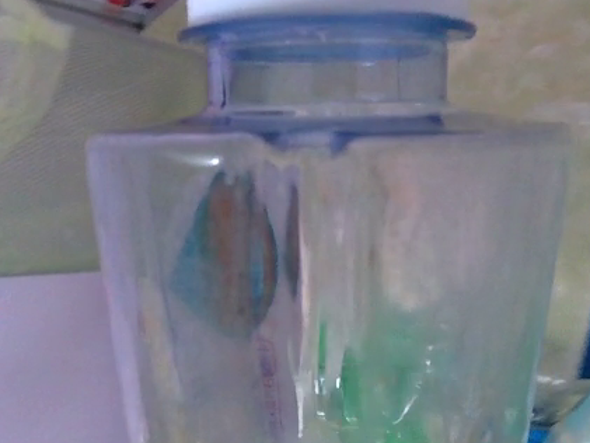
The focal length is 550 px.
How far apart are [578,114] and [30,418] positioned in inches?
27.54

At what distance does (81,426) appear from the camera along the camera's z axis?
2.355 feet

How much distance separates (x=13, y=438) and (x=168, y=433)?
0.74 metres

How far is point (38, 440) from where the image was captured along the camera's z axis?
684 millimetres

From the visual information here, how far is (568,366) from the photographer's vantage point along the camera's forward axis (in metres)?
0.21

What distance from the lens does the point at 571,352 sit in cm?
21.3

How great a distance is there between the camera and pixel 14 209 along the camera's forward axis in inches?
15.76

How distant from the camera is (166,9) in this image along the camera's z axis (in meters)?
0.70

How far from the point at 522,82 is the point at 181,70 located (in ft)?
0.98

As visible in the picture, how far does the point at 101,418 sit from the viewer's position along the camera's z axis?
0.73m

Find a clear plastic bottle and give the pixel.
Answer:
[330,348]

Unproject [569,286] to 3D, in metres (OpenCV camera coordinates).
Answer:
(0.135, 0.032, 0.262)

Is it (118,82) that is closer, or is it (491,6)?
(491,6)

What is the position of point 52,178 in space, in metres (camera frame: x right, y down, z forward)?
(-0.177, -0.031, 0.406)

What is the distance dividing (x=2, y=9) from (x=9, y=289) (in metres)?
0.40

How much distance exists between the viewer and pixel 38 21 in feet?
1.32

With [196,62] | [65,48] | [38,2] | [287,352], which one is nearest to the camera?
[287,352]

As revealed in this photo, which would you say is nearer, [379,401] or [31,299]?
[379,401]
